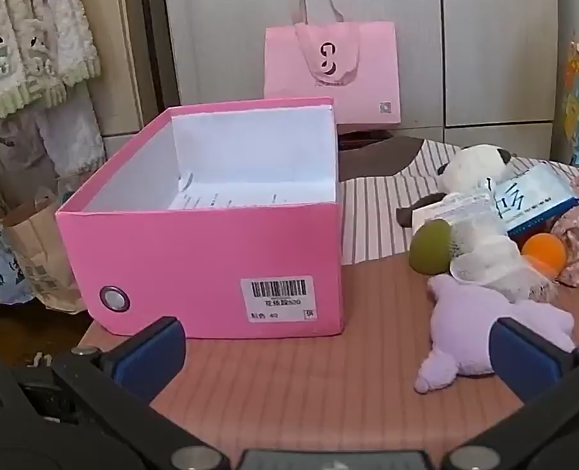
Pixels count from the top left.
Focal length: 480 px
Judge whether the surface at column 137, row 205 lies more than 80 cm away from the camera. no
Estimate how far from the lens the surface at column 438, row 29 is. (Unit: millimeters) roughly 1096 mm
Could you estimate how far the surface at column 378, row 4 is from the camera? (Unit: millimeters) roughly 1072 mm
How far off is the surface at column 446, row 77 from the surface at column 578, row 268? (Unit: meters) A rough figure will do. roughly 0.94 m
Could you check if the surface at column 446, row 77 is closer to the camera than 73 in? yes
